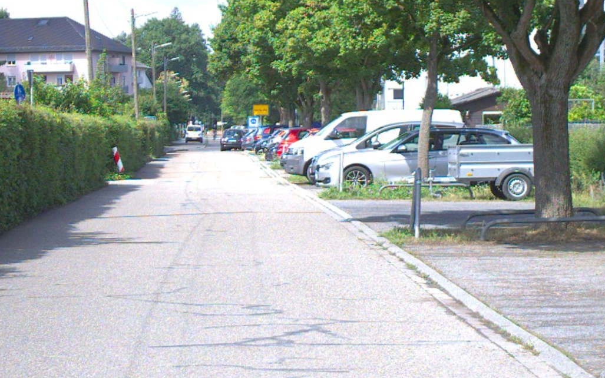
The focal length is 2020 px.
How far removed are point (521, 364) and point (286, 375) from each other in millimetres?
1592

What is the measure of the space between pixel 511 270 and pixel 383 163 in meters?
22.7

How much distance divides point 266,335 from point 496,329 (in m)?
1.80

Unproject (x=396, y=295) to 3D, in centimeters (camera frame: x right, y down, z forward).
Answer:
(82, 92, 1769)

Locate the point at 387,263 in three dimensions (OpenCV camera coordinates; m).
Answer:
(0.89, 0.78, 21.34)

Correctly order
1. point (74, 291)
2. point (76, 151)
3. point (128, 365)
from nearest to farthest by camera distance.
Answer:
point (128, 365), point (74, 291), point (76, 151)

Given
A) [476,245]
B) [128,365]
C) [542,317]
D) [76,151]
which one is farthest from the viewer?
[76,151]

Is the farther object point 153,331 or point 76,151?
point 76,151

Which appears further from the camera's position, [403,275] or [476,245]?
[476,245]

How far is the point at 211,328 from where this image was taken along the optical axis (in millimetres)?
14688

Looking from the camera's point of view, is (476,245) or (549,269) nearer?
(549,269)

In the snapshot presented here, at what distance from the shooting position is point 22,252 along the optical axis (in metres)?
22.5

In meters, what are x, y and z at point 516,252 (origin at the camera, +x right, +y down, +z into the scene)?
(2.44, 0.71, 23.09)

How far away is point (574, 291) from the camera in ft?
59.1

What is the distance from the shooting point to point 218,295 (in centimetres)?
1740

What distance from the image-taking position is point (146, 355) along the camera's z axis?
13.0 meters

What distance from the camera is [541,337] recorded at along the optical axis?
14082 millimetres

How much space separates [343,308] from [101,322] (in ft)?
7.40

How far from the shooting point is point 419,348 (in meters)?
13.5

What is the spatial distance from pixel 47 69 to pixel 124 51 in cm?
717

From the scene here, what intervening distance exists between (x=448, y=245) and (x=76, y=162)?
1343 centimetres

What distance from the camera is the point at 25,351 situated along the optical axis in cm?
1320

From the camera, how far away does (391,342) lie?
13935mm
